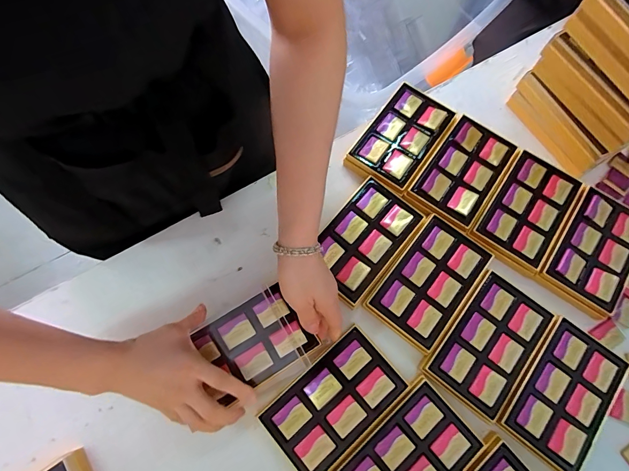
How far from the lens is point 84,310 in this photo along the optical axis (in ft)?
1.585

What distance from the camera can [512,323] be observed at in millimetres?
447

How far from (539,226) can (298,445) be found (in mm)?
435

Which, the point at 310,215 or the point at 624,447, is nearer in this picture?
the point at 310,215

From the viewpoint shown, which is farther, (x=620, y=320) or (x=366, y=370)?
(x=620, y=320)

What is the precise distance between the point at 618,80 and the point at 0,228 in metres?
1.889

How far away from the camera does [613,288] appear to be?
18.08 inches

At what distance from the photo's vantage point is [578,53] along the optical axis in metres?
0.447

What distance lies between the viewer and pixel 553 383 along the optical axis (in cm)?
42.5

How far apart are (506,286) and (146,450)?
1.681 ft

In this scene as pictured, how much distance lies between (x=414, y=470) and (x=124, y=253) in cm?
47.7

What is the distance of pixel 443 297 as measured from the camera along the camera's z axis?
45.9cm

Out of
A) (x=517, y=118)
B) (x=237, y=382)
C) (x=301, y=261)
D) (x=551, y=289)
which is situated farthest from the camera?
(x=517, y=118)

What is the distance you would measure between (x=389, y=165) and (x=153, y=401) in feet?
1.394

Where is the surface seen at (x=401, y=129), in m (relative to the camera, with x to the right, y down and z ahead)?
(0.135, -0.163, 0.535)

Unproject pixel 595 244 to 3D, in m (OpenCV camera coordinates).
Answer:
(0.397, 0.013, 0.476)

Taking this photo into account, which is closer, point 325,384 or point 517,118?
point 325,384

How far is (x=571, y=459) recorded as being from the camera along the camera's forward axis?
0.399 metres

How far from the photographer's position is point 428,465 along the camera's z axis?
1.311 ft

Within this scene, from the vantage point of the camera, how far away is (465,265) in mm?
470

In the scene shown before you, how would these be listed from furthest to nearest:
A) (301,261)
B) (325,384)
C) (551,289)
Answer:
(551,289)
(325,384)
(301,261)

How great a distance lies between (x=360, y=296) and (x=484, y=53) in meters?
0.859

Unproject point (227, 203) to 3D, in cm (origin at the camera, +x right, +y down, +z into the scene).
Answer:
(-13.0, -4.8, 53.1)
